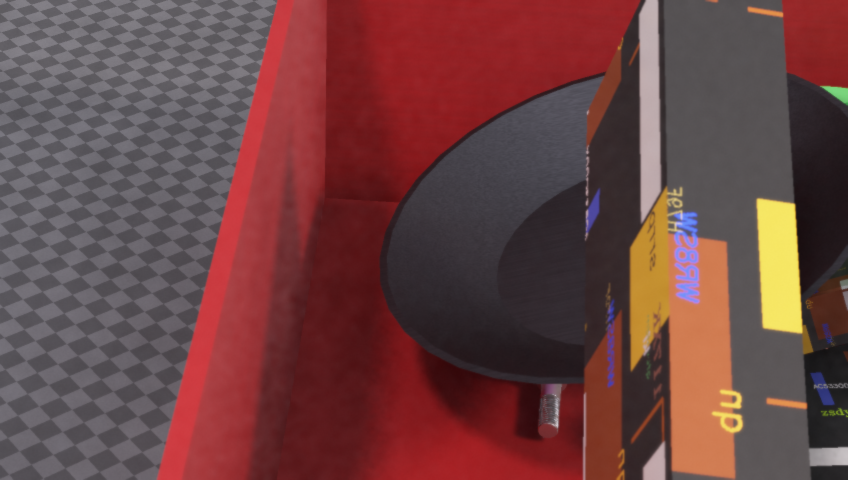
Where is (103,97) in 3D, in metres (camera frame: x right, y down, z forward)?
(-0.160, -0.071, 0.872)

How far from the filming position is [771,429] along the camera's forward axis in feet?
1.502

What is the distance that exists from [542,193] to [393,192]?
12.1 cm

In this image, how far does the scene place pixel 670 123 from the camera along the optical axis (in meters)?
0.501

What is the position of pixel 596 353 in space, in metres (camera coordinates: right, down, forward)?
(0.054, 0.035, 0.544)

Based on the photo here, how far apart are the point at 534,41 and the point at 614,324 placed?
24.9 cm

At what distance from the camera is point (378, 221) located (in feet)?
2.588

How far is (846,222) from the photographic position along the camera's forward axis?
23.69 inches

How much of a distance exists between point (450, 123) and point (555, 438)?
0.168 m

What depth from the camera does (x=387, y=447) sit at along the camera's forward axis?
0.667 metres

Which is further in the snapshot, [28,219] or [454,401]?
[28,219]

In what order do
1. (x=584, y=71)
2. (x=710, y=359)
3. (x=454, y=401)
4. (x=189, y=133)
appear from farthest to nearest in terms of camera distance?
(x=189, y=133), (x=584, y=71), (x=454, y=401), (x=710, y=359)

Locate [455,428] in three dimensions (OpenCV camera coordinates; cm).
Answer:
(1.2, 7.3, 67.7)

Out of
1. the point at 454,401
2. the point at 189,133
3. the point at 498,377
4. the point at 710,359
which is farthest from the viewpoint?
the point at 189,133

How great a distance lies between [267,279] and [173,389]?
0.138 m

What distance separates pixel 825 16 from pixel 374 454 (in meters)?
0.267

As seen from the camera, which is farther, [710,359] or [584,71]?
[584,71]

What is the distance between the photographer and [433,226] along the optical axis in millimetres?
678

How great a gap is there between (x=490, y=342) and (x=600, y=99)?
9.7 centimetres

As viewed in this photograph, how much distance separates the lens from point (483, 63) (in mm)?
758

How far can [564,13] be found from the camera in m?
0.742

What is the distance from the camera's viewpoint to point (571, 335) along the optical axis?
0.624m
